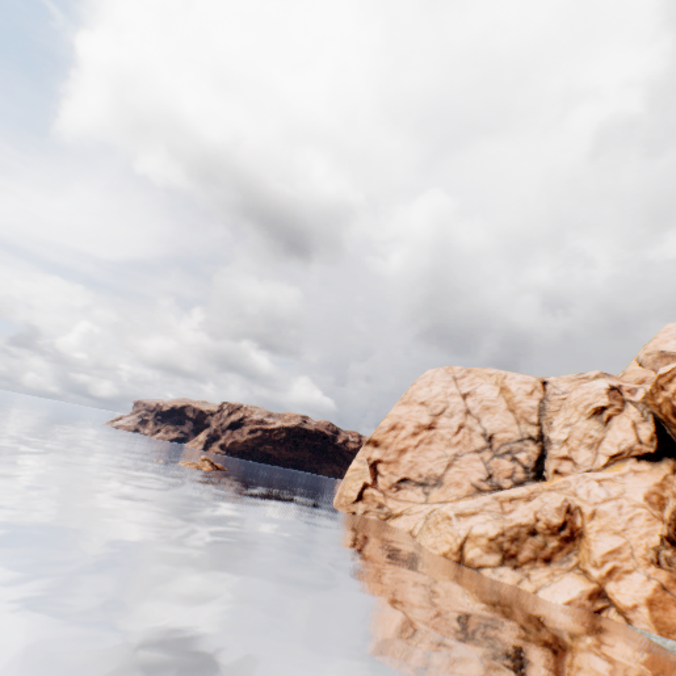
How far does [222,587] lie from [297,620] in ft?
15.6

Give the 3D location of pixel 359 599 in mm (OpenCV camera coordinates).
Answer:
(1228, 15656, 24077)

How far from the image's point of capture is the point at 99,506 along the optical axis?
33.1m

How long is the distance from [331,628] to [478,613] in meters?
11.7

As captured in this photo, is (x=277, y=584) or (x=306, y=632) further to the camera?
(x=277, y=584)

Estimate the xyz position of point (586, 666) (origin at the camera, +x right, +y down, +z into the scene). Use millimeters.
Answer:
(12874, 17177, 21139)

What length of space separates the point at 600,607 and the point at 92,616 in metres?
35.4

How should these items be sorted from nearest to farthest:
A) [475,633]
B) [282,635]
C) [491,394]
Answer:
[282,635] < [475,633] < [491,394]

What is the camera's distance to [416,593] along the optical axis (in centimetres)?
2725

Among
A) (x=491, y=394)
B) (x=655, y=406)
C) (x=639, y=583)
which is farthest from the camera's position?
(x=491, y=394)

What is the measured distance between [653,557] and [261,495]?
43.0 m

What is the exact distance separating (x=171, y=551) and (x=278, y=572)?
274 inches

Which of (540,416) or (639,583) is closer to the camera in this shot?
(639,583)

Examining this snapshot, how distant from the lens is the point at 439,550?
41.4 m

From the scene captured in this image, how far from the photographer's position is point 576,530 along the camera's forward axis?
38.0 metres

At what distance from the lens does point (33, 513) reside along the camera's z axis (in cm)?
2759

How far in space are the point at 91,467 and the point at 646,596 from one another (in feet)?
189

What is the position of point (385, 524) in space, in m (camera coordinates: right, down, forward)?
(6.10, 24.59, 53.45)

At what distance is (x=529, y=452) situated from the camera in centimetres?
6165

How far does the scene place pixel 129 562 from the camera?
22379 mm

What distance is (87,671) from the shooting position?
1254 centimetres

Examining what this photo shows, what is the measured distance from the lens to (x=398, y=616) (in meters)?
22.7

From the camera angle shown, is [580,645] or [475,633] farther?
[580,645]
